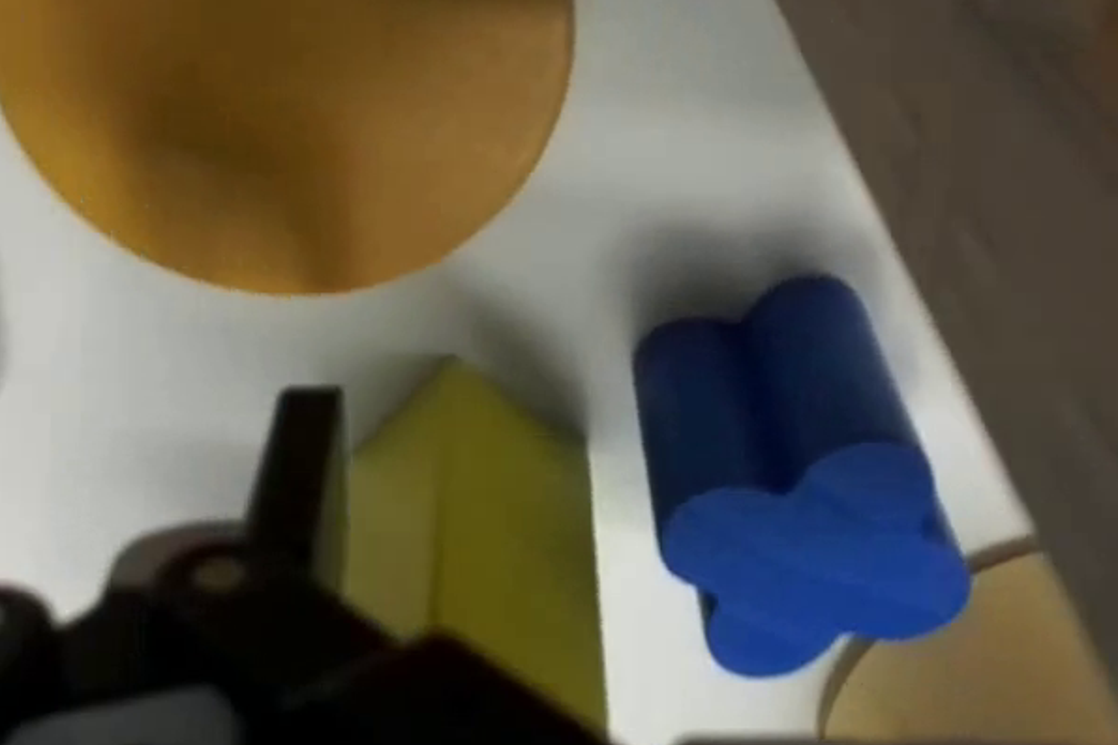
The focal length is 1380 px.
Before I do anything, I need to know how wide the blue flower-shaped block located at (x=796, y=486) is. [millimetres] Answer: approx. 35 mm
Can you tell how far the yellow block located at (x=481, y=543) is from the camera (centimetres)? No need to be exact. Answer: approx. 18 cm
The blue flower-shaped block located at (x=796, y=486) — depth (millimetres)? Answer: approx. 173 mm
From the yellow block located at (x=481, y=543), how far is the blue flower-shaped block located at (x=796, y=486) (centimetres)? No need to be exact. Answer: approx. 4 cm
